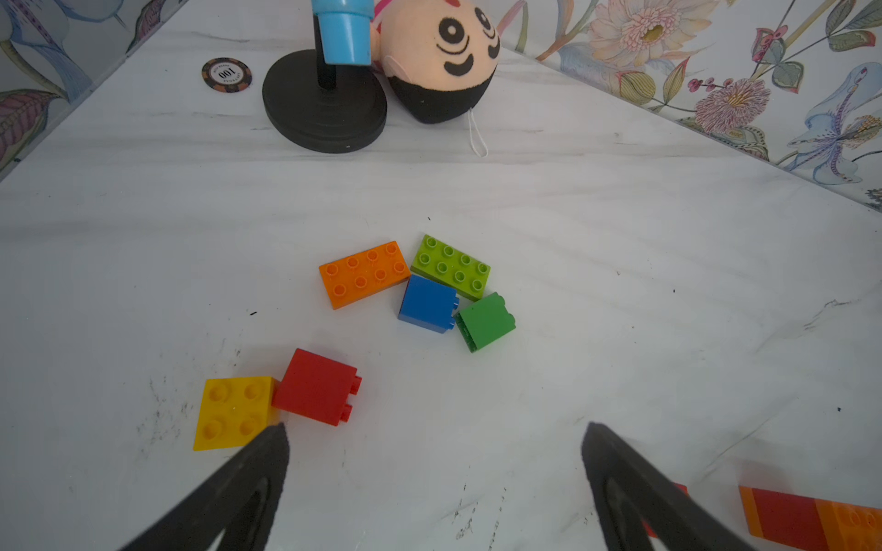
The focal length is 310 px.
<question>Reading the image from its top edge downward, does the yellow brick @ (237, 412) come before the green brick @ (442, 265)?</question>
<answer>no</answer>
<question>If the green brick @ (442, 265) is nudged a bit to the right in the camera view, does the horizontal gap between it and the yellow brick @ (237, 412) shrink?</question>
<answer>no</answer>
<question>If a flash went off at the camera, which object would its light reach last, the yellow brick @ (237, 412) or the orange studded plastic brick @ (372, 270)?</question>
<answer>the orange studded plastic brick</answer>
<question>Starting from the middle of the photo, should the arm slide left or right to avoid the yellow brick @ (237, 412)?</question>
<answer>right</answer>
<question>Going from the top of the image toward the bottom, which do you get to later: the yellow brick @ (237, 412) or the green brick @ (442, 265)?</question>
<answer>the yellow brick</answer>
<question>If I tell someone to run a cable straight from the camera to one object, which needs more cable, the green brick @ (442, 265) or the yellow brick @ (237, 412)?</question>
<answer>the green brick</answer>
